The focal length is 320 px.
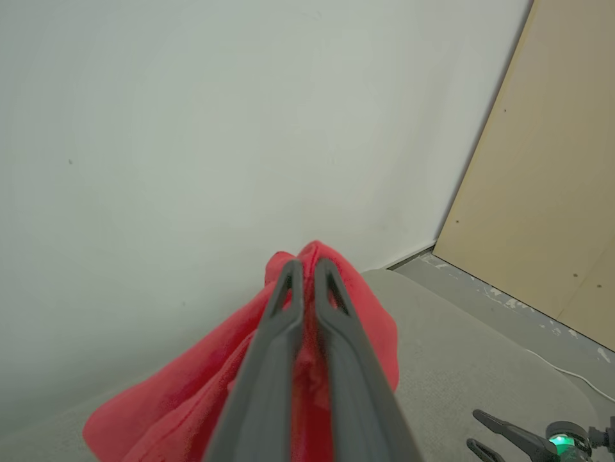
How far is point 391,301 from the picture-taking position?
0.724 metres

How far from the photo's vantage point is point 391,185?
97.2cm

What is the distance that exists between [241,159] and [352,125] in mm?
295

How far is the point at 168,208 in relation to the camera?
0.548 meters

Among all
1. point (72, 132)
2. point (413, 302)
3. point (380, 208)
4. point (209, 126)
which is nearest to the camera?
point (72, 132)

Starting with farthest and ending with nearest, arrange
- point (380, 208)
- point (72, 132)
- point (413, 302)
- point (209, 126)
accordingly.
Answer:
1. point (380, 208)
2. point (413, 302)
3. point (209, 126)
4. point (72, 132)

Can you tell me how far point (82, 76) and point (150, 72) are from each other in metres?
0.086

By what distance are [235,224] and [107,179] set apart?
25.6 cm

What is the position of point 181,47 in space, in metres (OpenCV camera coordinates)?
(-0.184, -0.268, 0.444)

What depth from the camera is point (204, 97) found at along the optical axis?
49.9cm

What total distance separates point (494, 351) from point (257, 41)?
28.89 inches

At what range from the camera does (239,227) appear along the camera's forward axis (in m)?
0.671

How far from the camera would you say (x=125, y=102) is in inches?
16.94

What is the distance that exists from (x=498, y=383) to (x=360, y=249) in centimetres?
55.0

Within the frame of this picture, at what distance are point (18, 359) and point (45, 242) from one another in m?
0.227

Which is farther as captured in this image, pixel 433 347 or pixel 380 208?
pixel 380 208

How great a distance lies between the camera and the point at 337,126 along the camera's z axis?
711 mm

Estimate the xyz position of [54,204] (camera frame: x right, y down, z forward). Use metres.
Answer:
(-0.362, -0.038, 0.432)

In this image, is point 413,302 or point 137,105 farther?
point 413,302

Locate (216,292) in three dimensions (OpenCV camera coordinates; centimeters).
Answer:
(-20.9, 14.1, 71.9)

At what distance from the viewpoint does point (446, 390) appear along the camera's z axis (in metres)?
0.512

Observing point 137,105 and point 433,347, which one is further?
point 433,347

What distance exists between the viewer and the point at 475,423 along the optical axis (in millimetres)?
468
